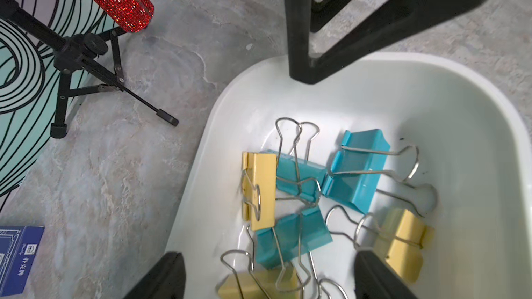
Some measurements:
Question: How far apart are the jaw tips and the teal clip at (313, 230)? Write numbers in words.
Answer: Seven centimetres

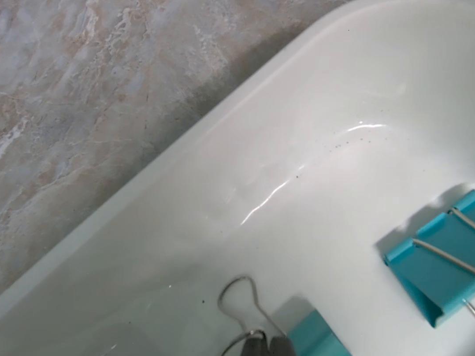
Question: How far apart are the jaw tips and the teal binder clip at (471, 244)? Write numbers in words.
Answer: Nine centimetres

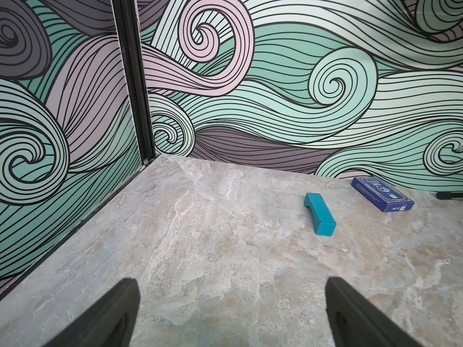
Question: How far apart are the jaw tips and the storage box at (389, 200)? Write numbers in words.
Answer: Thirty-nine centimetres

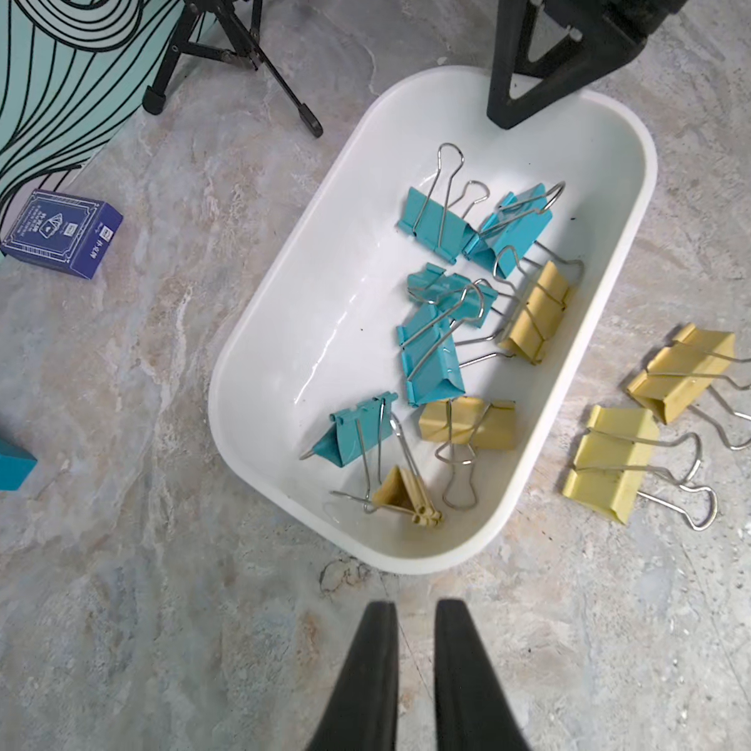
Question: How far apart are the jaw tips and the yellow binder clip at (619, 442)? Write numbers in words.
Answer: Sixteen centimetres

